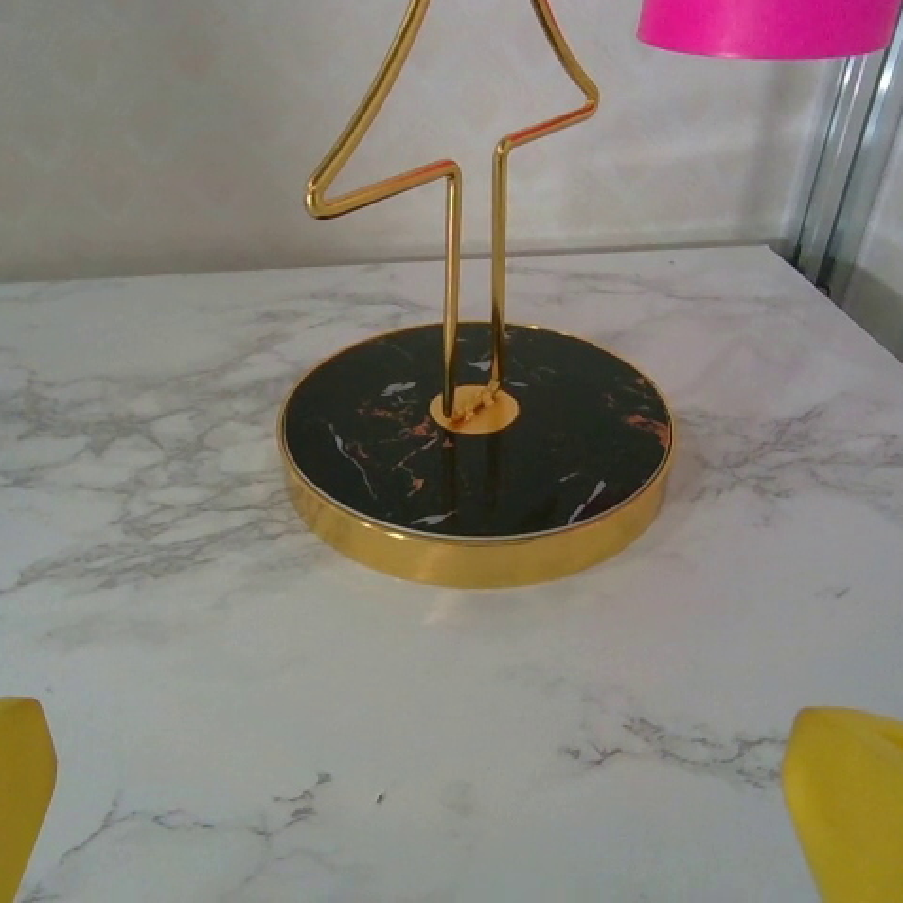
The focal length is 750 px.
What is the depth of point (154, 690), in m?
0.219
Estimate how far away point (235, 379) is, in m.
0.362
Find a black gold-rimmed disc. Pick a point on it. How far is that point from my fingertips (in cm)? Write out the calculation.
Where the fingertips would meet: pixel (418, 742), depth: about 9.3 cm
Black gold-rimmed disc: pixel (534, 500), depth: about 25.3 cm
Forward = object depth - fingertip depth = 25.3 - 9.3 = 16.0 cm
Right of the fingertips: about 4.0 cm
Down from the fingertips: about -2.1 cm
Straight-line distance = sqrt(forward^2 + right^2 + down^2) = sqrt(16.0^2 + 4.0^2 + (-2.1)^2) = 16.6 cm
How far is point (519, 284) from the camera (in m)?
0.439
